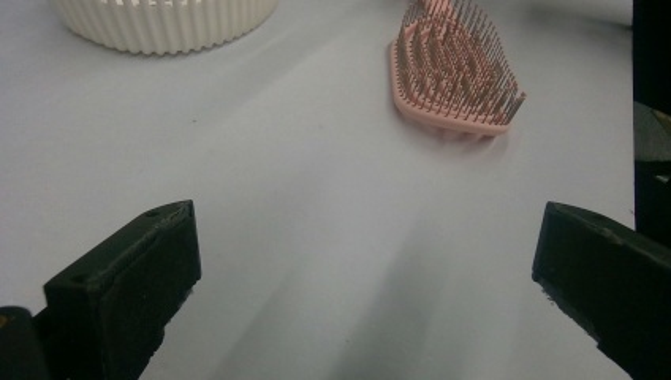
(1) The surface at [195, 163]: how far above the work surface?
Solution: Its height is 0.0 inches.
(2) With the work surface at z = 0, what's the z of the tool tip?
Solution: The drop is 1.6 inches.
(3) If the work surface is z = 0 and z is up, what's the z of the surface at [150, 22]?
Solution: Its height is 1.0 inches.
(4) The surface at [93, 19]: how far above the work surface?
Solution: Its height is 0.9 inches.
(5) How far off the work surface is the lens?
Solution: The camera is at 5.3 inches.
